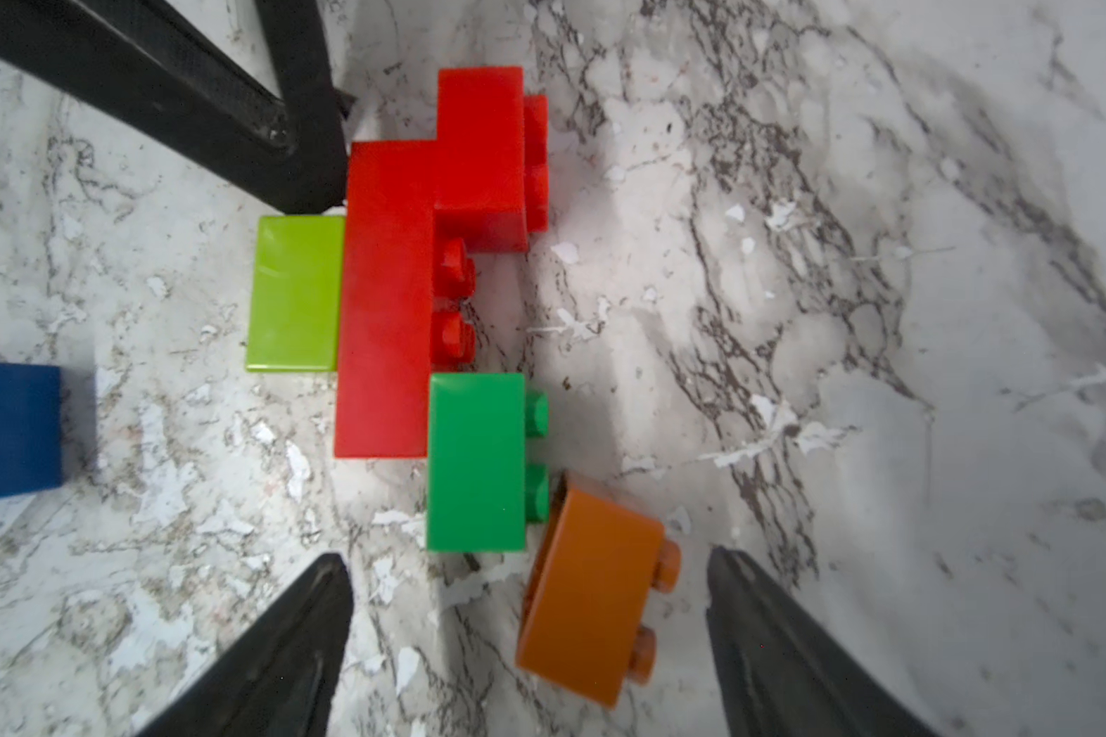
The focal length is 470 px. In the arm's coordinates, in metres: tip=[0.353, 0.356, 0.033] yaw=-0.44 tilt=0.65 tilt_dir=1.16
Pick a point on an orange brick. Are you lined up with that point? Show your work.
Orange brick: pixel (606, 555)
Going straight down, the gripper lands at: (521, 584)
Gap right in the image ≈ 0.015 m
Gap up in the image ≈ 0.007 m
Image right, in the arm's axes = (cos(yaw), sin(yaw)) = (cos(-0.44), sin(-0.44)) = (0.905, -0.426)
Image up, in the arm's axes = (-sin(yaw), cos(yaw)) = (0.426, 0.905)
Move = gap right × image right + gap up × image up = 0.015 × (0.905, -0.426) + 0.007 × (0.426, 0.905) = (0.017, 0.000) m
Goal = tip + move = (0.353, 0.356) + (0.017, 0.000) = (0.370, 0.356) m
Distance to move = √(0.017² + 0.000²) = 0.017 m
Lined up (within 0.02 m)? 0.017 < 0.02, so yes
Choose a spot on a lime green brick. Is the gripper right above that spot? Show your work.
Lime green brick: pixel (301, 242)
Going straight down, the gripper lands at: (521, 584)
Gap right in the image ≈ -0.047 m
Gap up in the image ≈ 0.064 m
Image right, in the arm's axes = (cos(yaw), sin(yaw)) = (cos(-0.44), sin(-0.44)) = (0.905, -0.426)
Image up, in the arm's axes = (-sin(yaw), cos(yaw)) = (0.426, 0.905)
Move = gap right × image right + gap up × image up = -0.047 × (0.905, -0.426) + 0.064 × (0.426, 0.905) = (-0.015, 0.078) m
Goal = tip + move = (0.353, 0.356) + (-0.015, 0.078) = (0.338, 0.434) m
Distance to move = √((-0.015)² + 0.078²) = 0.079 m
Lined up (within 0.02 m)? 0.079 ≥ 0.02, so no
